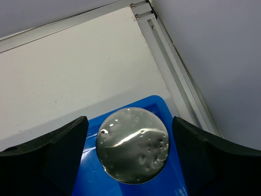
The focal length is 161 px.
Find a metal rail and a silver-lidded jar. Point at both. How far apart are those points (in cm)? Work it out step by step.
Metal rail: at (176, 69), depth ≈ 31.3 cm
Silver-lidded jar: at (132, 145), depth ≈ 11.9 cm
Gap in the image plane ≈ 12.6 cm
Depth gap = 31.3 - 11.9 = 19.4 cm
Straight-line distance = √(gap in the image plane² + depth gap²) = √(12.6² + 19.4²) = 23.1 cm
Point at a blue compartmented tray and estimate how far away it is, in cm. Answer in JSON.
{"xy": [87, 179], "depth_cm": 25.5}
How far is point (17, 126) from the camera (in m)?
0.284
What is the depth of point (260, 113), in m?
0.191
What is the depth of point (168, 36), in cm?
33.3
